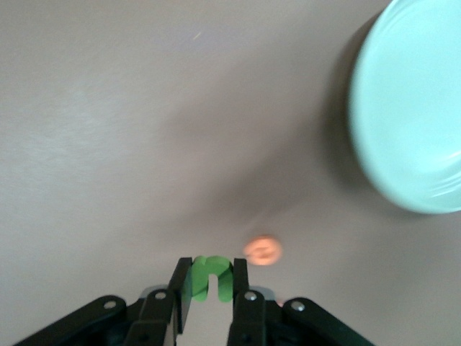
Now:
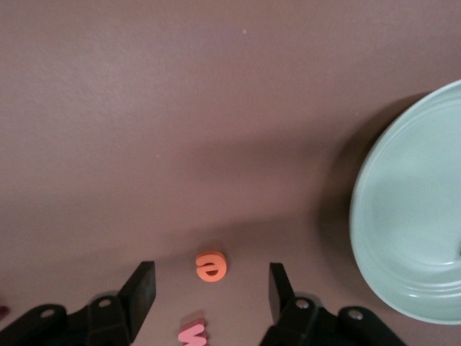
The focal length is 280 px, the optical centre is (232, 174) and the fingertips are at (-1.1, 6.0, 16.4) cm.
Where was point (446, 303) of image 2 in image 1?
out of view
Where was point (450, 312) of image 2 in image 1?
out of view
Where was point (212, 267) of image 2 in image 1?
[261, 251]
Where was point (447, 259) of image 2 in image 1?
[454, 150]
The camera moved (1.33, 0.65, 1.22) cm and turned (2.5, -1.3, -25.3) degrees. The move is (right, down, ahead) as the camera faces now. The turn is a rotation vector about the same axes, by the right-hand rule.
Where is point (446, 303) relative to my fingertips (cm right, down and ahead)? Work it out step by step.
Same point in image 1: out of view, so can't triangulate
Estimated depth ≈ 23.9 cm
Right of the camera ≈ 18.6 cm
Down from the camera ≈ 11.1 cm
Offset = (right, down, depth) − fingertips = (18.6, 11.1, 23.9) − (-1.1, 6.0, 16.4) = (19.7, 5.1, 7.5) cm
Between the fingers? no
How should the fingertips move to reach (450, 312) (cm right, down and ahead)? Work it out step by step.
Same point in image 1: out of view, so can't triangulate
Estimated depth ≈ 23.6 cm
Right of the camera ≈ 18.6 cm
Down from the camera ≈ 11.8 cm
Offset = (right, down, depth) − fingertips = (18.6, 11.8, 23.6) − (-1.1, 6.0, 16.4) = (19.7, 5.8, 7.2) cm
Between the fingers? no
